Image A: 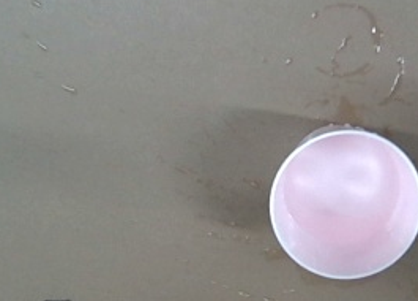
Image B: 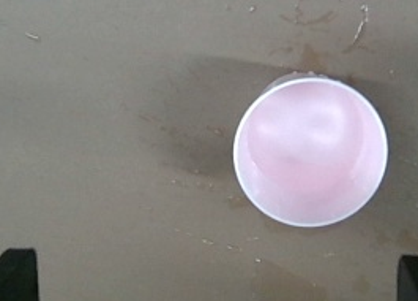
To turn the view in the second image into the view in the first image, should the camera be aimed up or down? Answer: Up
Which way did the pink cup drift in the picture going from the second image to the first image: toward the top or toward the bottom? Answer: Toward the bottom
